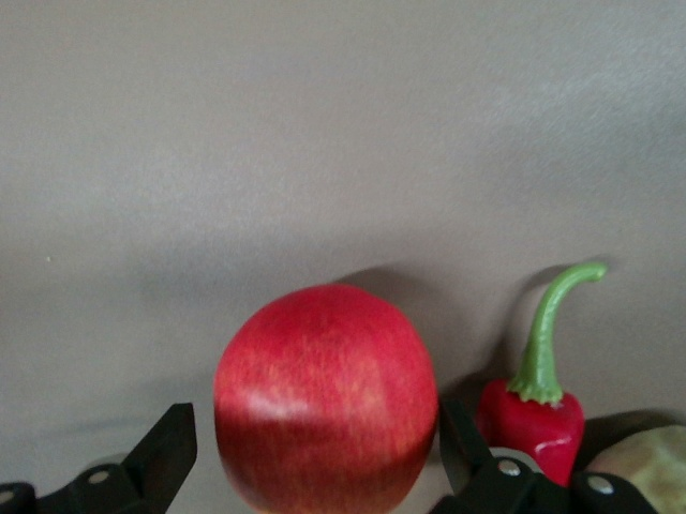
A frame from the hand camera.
left/right + up/down from the gripper's centerline to the red-orange fruit @ <322, 401>
Tell me briefly.
=> That's 0.004 meters right and 0.026 meters up.
Please say if the peach @ <645, 462> is on the left or right of the tool. Tell me briefly.
=> The peach @ <645, 462>? right.
What's the lateral misalignment of the red chili @ <536, 423> relative to the jaws? Tell me briefly.
=> It's 0.075 meters right.
I'd like the distance from the camera to the red chili @ <536, 423>. Tell me briefly.
=> Approximately 0.140 meters.
